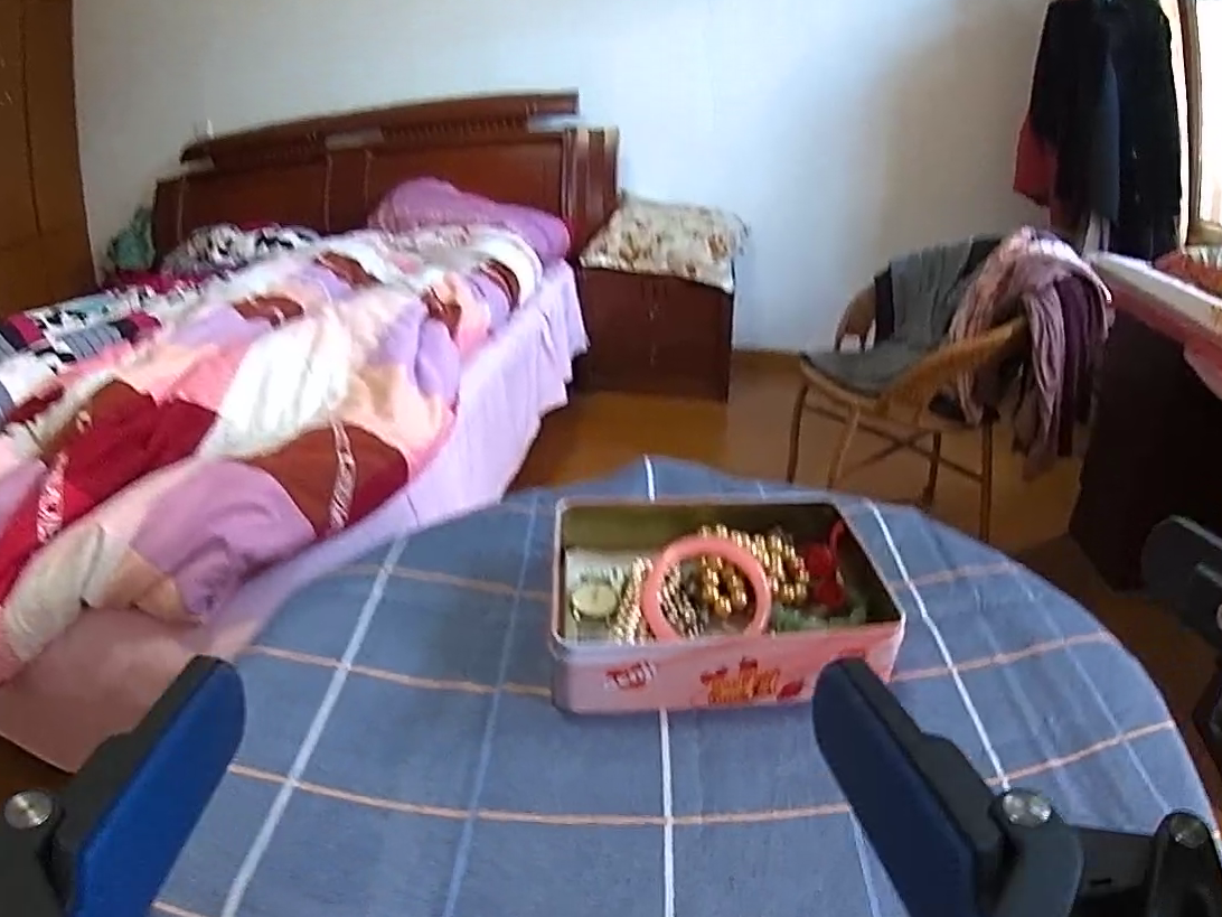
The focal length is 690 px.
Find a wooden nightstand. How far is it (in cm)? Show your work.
Position in the image: (657, 331)
Endpoints: (648, 393), (656, 275)
Size in pixels = √((656 − 648)² + (393 − 275)²) = 118 px
Real size ≈ 40.0 cm
Distance = focal length × real size ÷ size in pixels = 690 × 40.0 ÷ 118 = 233.9 cm
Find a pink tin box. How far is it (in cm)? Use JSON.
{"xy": [601, 675], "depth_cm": 34.0}
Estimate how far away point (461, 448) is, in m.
1.189
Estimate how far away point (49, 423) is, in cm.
88.1
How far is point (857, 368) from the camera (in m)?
1.362
